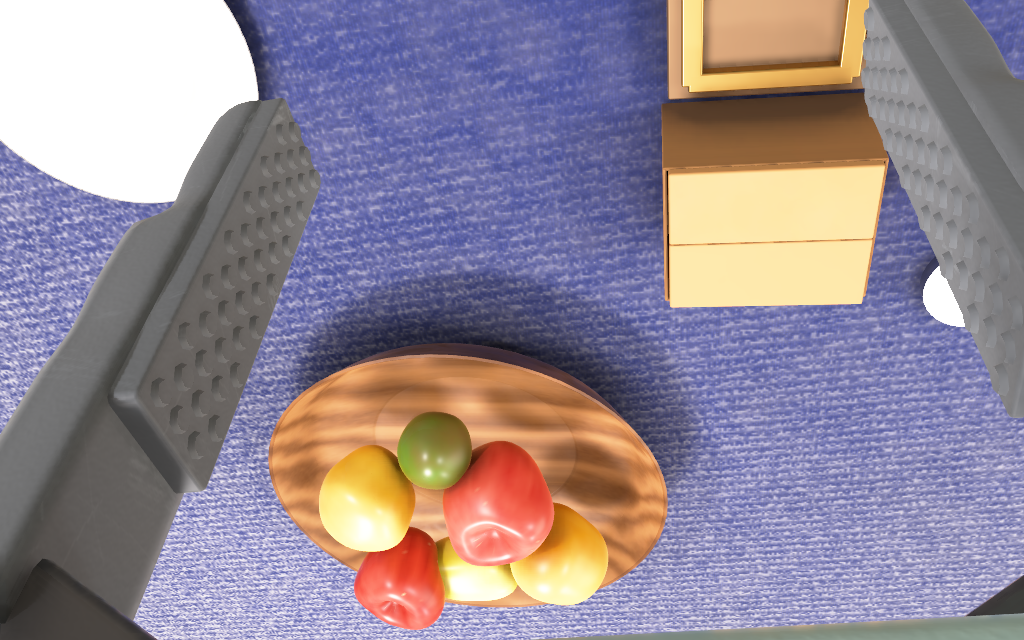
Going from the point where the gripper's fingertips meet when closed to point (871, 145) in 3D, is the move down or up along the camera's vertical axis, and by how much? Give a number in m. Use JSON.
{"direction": "up", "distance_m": 0.096}

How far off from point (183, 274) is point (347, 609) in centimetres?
133.8

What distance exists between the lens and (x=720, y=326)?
0.904 m

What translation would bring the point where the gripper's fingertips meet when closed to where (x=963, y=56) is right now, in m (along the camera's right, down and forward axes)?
(0.042, 0.003, -0.030)

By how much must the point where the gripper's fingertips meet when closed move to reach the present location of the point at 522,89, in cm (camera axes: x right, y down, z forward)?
(0.1, -16.0, 62.5)

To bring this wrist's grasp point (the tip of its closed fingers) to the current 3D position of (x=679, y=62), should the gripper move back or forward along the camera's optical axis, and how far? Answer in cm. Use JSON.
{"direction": "forward", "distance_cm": 55.8}

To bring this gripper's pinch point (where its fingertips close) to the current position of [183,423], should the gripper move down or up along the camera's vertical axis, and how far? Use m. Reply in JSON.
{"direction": "down", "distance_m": 0.043}

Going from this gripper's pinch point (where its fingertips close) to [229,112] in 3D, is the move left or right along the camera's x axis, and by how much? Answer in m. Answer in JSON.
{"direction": "left", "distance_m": 0.049}

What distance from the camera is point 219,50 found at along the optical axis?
74.5 cm

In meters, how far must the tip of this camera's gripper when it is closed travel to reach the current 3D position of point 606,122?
0.655

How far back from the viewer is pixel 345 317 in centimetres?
95.3

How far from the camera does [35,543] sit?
0.256ft

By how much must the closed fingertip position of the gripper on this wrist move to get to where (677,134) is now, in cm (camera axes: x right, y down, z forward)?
(12.1, -11.3, 57.9)

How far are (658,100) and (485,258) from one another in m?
0.231

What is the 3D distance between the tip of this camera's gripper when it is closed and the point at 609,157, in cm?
67.2

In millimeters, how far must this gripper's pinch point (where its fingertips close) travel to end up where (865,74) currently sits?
40

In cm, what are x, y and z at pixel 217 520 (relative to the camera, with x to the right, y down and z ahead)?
(-39.9, 27.2, 123.3)

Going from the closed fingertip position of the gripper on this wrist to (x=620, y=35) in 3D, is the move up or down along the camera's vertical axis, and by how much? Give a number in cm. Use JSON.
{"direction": "up", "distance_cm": 19.2}

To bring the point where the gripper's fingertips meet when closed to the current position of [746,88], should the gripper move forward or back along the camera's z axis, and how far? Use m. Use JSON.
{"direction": "forward", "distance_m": 0.556}

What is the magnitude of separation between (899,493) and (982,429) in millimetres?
128
